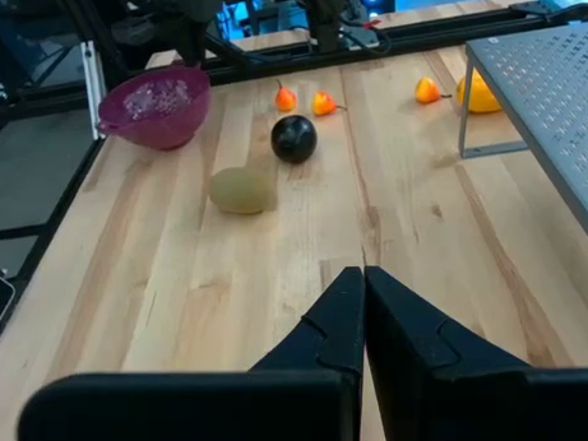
* **estimated 3D distance, pixel [415, 380] to pixel [324, 175]:** 44.7 cm
* **pixel [415, 380] depth value:** 6.2 cm
* **pixel [231, 97] depth (from camera):** 68.0 cm
